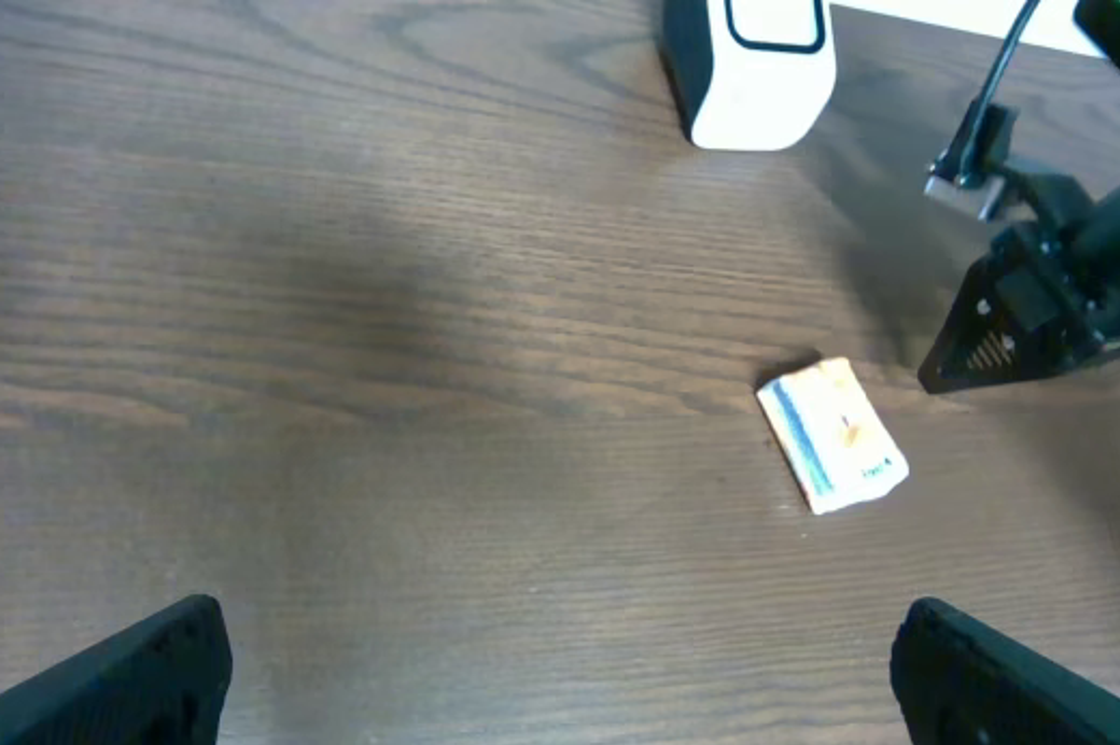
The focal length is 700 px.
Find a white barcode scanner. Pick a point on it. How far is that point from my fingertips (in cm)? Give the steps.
Where the fingertips would meet: pixel (554, 637), depth ~ 9.5 cm
White barcode scanner: pixel (744, 46), depth ~ 40.4 cm
Forward = object depth - fingertip depth = 40.4 - 9.5 = 30.9 cm
Right of the fingertips ~ 10.7 cm
Down from the fingertips ~ -23.3 cm
Distance = sqrt(forward**2 + right**2 + down**2) = sqrt(30.9**2 + 10.7**2 + (-23.3)**2) = 40.2 cm
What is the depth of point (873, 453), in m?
0.377
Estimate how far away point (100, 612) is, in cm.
26.8
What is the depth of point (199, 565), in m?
0.284
